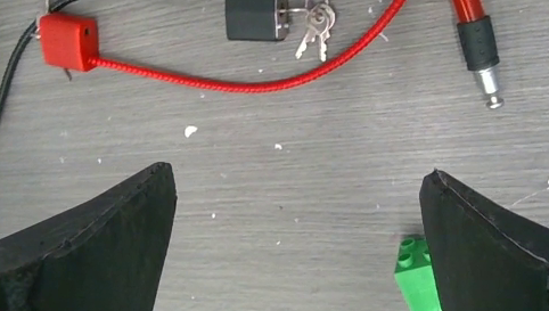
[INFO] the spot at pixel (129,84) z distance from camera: 34cm
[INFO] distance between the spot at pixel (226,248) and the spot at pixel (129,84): 13cm
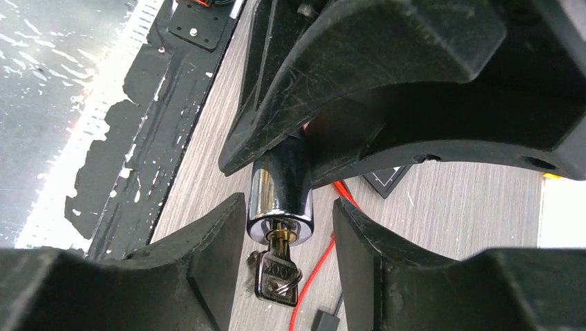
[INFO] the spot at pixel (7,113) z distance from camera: 34cm
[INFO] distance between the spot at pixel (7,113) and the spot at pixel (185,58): 22cm
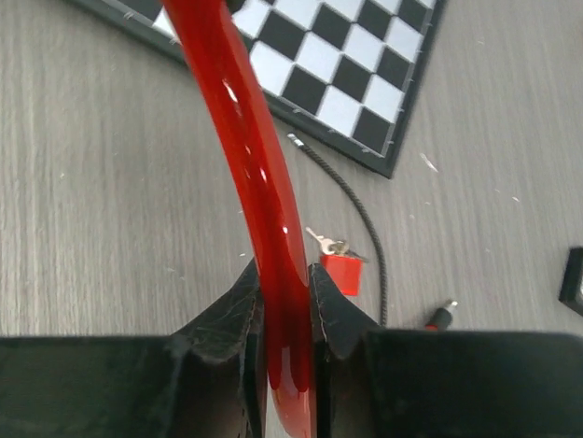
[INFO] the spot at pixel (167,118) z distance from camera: 32cm
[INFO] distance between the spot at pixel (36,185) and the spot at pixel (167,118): 10cm
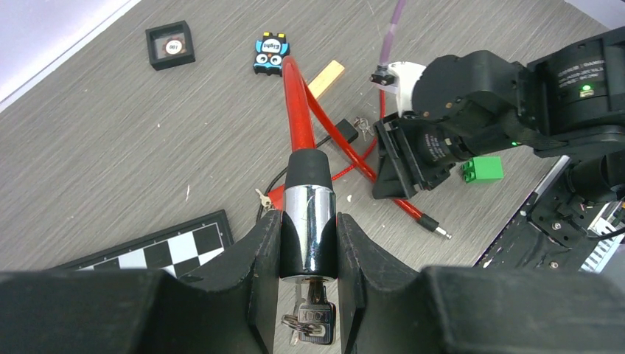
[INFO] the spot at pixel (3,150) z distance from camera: 50cm
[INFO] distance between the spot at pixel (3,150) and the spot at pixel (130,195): 23cm
